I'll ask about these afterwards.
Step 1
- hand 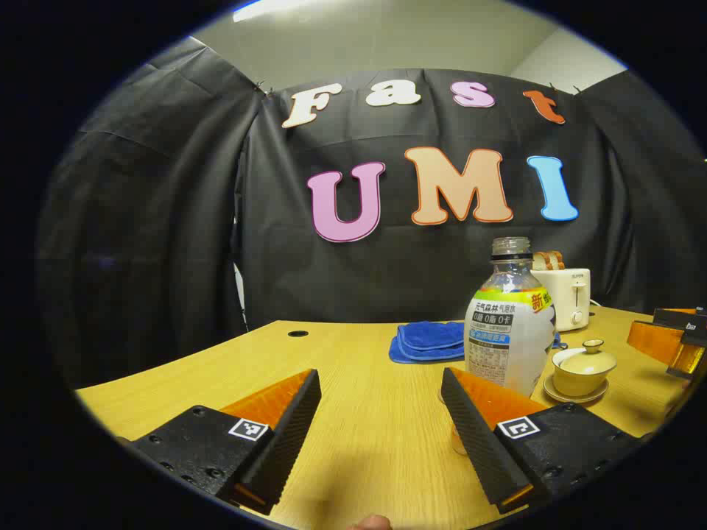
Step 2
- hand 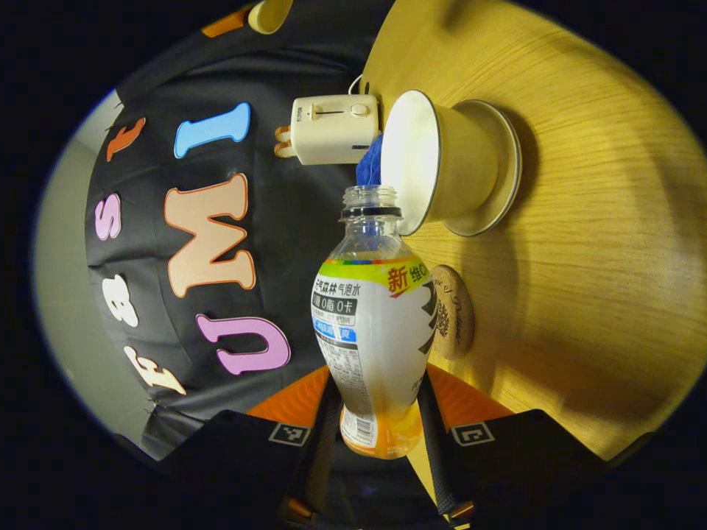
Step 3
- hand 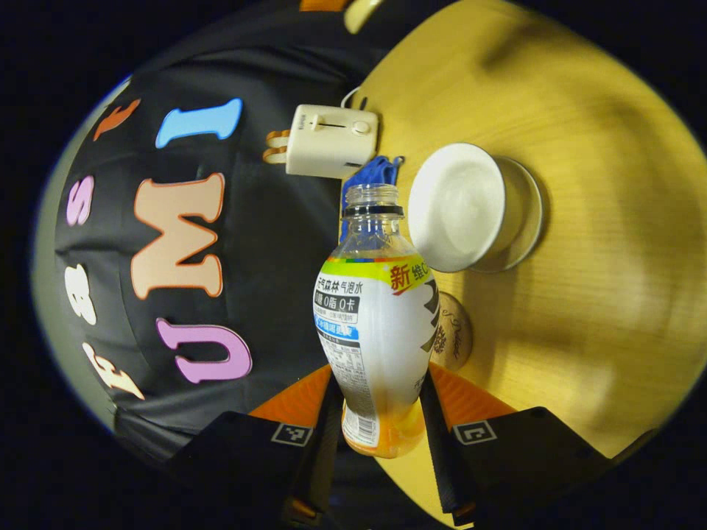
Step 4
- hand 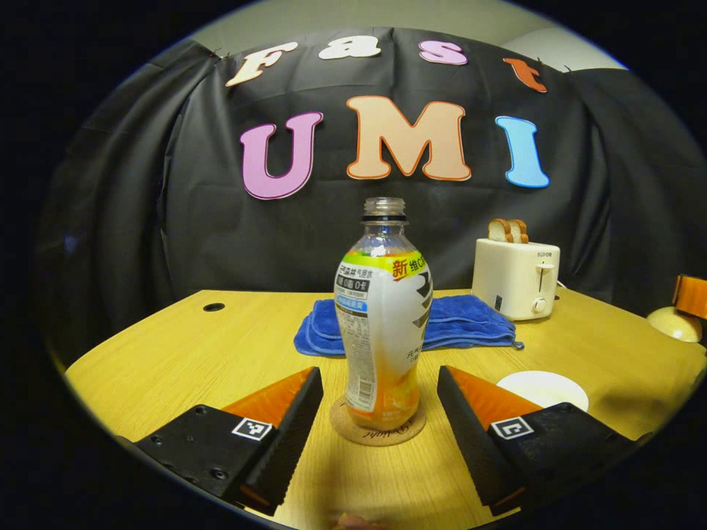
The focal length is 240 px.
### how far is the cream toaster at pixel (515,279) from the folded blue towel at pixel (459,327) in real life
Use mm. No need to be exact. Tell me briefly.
Best guess: 155 millimetres.

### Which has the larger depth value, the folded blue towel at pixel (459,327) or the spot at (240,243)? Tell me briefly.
The spot at (240,243) is further.

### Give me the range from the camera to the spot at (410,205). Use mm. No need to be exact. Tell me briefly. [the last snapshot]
Around 604 millimetres.

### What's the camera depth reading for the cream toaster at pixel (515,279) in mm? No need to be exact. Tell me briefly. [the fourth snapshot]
Its depth is about 342 millimetres.

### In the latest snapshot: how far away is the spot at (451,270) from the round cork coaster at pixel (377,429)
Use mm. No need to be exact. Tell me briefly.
I get 573 millimetres.

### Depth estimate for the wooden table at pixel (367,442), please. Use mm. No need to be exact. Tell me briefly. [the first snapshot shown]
Depth: 164 millimetres.

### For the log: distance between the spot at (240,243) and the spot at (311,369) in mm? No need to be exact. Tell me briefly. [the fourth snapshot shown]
Close to 603 millimetres.

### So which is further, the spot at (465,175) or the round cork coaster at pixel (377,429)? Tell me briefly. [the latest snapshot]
Probably the spot at (465,175).

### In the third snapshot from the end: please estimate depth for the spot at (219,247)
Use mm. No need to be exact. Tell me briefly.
I'd say 613 millimetres.

